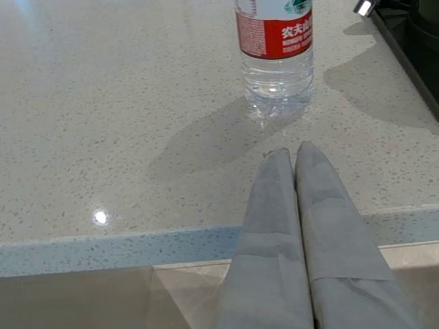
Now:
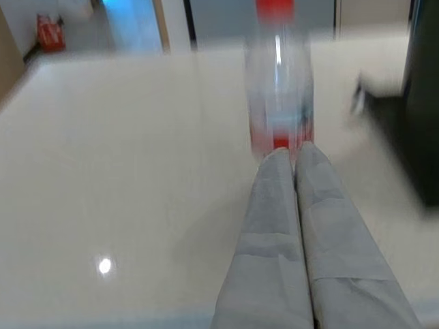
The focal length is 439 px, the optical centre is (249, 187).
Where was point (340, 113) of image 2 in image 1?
[342, 18]
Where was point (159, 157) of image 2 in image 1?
[136, 69]
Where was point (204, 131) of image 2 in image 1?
[188, 42]
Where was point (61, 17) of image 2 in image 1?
out of view
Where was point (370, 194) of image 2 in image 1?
[378, 101]
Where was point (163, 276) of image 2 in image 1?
[139, 193]
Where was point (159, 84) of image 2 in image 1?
out of view
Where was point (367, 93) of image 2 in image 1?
out of view
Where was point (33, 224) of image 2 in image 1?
out of view
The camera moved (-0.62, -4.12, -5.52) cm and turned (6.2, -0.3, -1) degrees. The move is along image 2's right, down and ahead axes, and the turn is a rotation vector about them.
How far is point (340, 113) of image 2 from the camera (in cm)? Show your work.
Same point in image 1: (342, 18)
Lens distortion: small
Without the rotation = (342, 18) rotated by (-6.2, 0.3, 1) degrees = (344, 72)
Disparity in y = 72 − 113 = -41 px
Pixels from centre = 72 − 187 = -115 px
Depth = (focal length × move down − pixels from centre × move ahead) ÷ disparity = (439 × (-4.12) − (-115) × (-5.52)) ÷ (-41) = (-1808.68 − 634.8) ÷ (-41) = -2443.48 ÷ (-41) = 59.6 cm
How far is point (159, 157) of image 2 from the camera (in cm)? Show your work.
Same point in image 1: (136, 69)
Lens distortion: small
Without the rotation = (136, 69) rotated by (-6.2, 0.3, 1) degrees = (143, 117)
Disparity in y = 117 − 157 = -40 px
Pixels from centre = 117 − 187 = -70 px
Depth = (focal length × move down − pixels from centre × move ahead) ÷ disparity = (439 × (-4.12) − (-70) × (-5.52)) ÷ (-40) = (-1808.68 − 386.4) ÷ (-40) = -2195.08 ÷ (-40) = 54.9 cm
